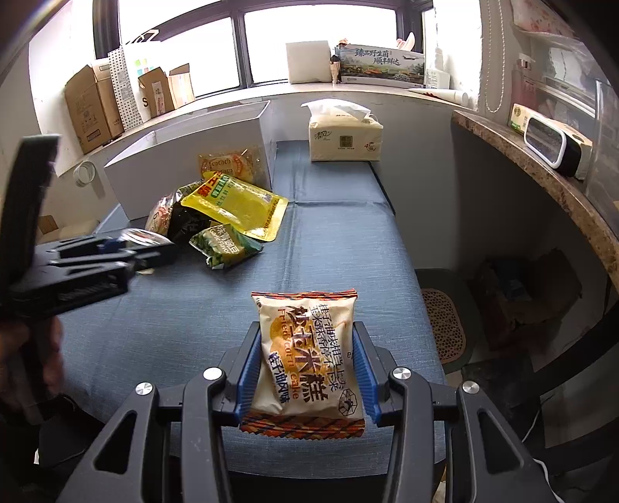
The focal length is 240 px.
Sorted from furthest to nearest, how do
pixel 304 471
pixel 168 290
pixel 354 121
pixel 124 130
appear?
pixel 124 130 → pixel 354 121 → pixel 168 290 → pixel 304 471

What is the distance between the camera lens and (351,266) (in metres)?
0.238

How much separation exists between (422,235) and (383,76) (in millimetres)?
578

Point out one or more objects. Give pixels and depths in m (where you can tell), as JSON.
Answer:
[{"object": "fried corn cake packet", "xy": [310, 360], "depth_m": 0.101}, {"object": "tissue pack", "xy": [344, 136], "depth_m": 0.378}, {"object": "stone counter", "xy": [542, 182]}, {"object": "white clock", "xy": [553, 143]}, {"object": "blue table", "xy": [341, 240], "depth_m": 0.265}]

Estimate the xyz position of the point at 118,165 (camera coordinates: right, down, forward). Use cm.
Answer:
(-30.4, -16.8, 27.3)

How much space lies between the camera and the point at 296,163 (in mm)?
422

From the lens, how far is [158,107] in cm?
65.9

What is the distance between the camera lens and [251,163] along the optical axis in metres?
0.304

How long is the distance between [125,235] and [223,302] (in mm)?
116

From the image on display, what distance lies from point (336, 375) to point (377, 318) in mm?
108

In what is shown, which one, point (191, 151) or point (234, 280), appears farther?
point (191, 151)

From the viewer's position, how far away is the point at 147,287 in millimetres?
241

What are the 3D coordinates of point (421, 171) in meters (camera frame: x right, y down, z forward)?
(0.317, -0.263, 0.553)

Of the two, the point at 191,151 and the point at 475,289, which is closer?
the point at 191,151

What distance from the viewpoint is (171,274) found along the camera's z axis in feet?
0.828

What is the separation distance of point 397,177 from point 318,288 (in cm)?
50.0

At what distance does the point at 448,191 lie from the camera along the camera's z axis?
58.5 centimetres

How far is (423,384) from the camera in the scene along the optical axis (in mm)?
67
